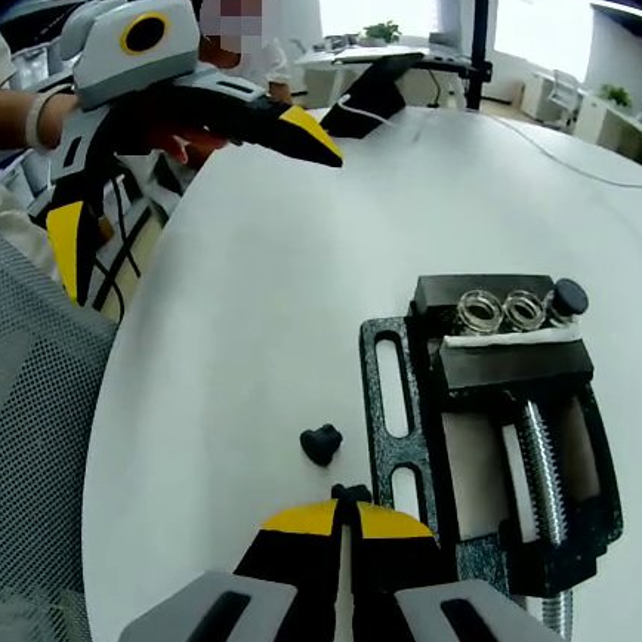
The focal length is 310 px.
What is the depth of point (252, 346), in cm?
18.2
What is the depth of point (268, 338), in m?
0.185
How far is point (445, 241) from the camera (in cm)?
22.2
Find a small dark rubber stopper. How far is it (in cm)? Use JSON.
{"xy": [320, 444], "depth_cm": 13.7}
